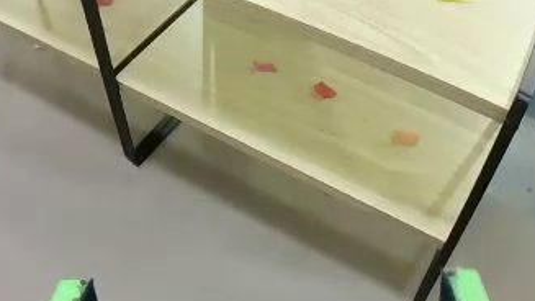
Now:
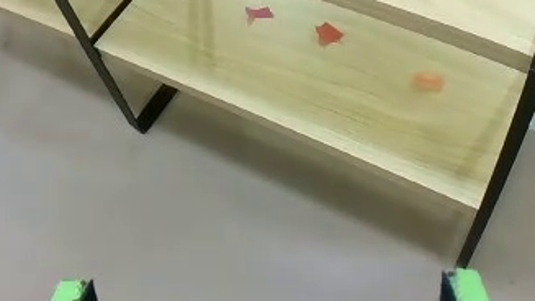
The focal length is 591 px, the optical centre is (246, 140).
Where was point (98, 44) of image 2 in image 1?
[119, 77]
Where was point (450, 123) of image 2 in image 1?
[424, 172]
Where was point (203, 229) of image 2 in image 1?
[190, 255]
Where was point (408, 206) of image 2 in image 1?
[374, 249]
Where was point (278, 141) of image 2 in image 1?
[261, 184]
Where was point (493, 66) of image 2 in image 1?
[460, 130]
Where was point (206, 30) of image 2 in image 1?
[218, 77]
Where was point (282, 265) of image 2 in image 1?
[261, 292]
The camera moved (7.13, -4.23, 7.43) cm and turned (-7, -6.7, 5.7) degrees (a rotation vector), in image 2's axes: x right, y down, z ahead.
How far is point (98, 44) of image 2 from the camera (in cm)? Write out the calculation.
In image 1: (119, 77)
Lens distortion: small
With the camera's turn undone = (119, 77) rotated by (7, 6.7, -5.7) degrees = (179, 14)
Shift in x = 179 − 98 = 81 px
Pixels from centre = 179 − 246 = -67 px
Depth = (focal length × move right − pixels from centre × move ahead) ÷ shift = (591 × 7.13 − (-67) × 7.43) ÷ 81 = (4213.83 − (-497.81)) ÷ 81 = 4711.64 ÷ 81 = 58.2 cm
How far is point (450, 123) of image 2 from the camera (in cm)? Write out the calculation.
In image 1: (424, 172)
Lens distortion: too large to triangulate
Depth by eye ≈ 46.3 cm
